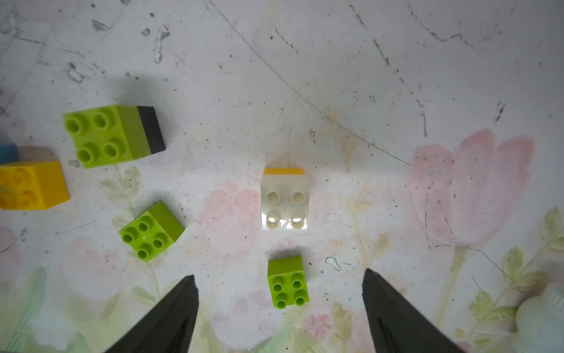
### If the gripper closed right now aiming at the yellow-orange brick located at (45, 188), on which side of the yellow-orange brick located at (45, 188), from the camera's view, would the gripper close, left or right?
right

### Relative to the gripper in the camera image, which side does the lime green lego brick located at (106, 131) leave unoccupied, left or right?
right

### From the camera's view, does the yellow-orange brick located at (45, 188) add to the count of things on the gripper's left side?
yes

